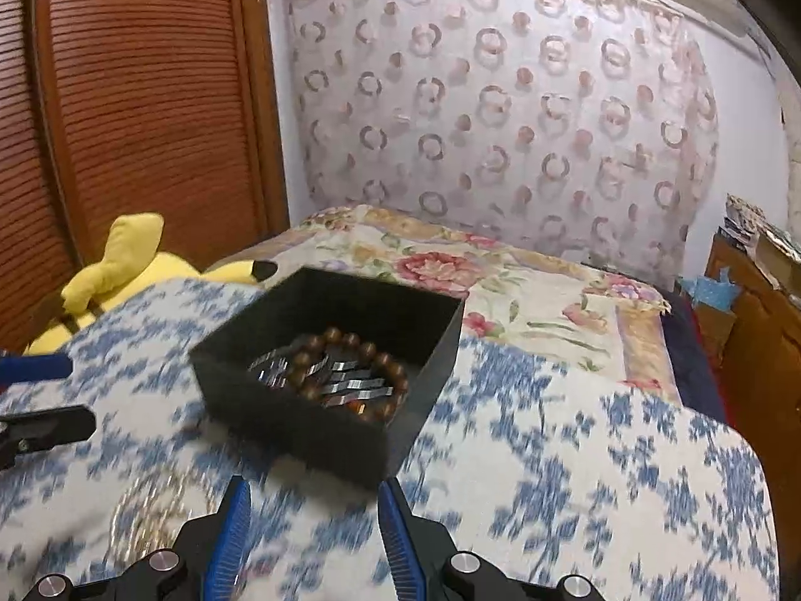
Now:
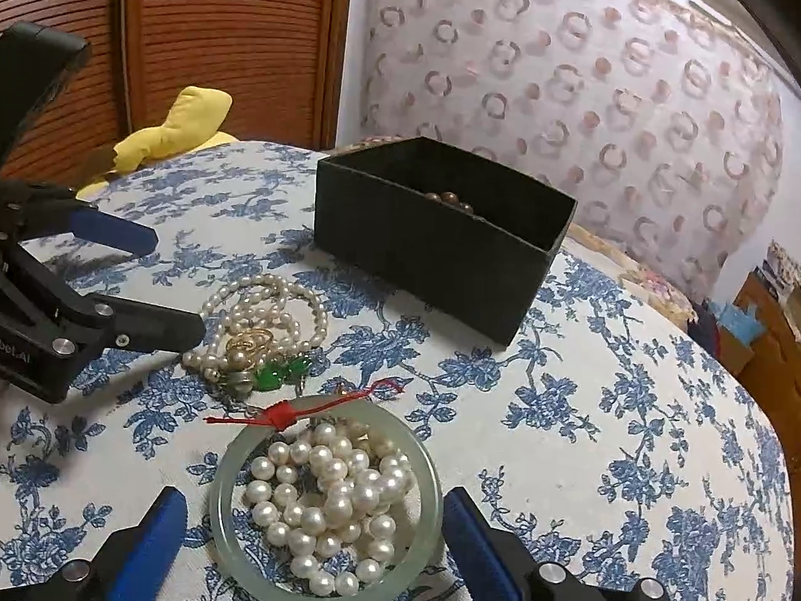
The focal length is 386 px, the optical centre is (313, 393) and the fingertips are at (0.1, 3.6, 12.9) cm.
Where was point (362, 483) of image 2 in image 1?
out of view
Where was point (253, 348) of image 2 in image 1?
[154, 545]
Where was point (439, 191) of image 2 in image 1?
[321, 329]
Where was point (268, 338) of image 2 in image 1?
[168, 530]
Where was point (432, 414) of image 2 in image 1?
[299, 585]
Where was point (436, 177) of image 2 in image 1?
[328, 307]
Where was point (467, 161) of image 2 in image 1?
[356, 283]
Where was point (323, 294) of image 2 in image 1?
[215, 474]
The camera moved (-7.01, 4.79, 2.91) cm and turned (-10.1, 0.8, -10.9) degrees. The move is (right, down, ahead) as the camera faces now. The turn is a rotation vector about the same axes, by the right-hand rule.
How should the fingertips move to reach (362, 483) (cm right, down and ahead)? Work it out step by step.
Match in image 1: out of view, so can't triangulate
Depth by eye ≈ 10.5 cm
Right of the camera = (x − centre x) × depth / focal length = (362 − 313) × 10.5 / 386 = 1.3 cm
Down from the camera = (y − centre y) × depth / focal length = (483 − 393) × 10.5 / 386 = 2.4 cm
From the fingertips = (right, down, depth) − fingertips = (1.3, 2.4, 10.5) − (0.1, 3.6, 12.9) = (1.2, -1.2, -2.4) cm
Between the fingers? maybe
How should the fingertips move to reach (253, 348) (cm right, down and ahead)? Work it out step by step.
Match in image 1: (154, 545)
Lens distortion: too large to triangulate
Depth by eye ≈ 15.4 cm
Right of the camera = (x − centre x) × depth / focal length = (253 − 313) × 15.4 / 386 = -2.4 cm
Down from the camera = (y − centre y) × depth / focal length = (348 − 393) × 15.4 / 386 = -1.8 cm
From the fingertips = (right, down, depth) − fingertips = (-2.4, -1.8, 15.4) − (0.1, 3.6, 12.9) = (-2.5, -5.4, 2.5) cm
Between the fingers? no
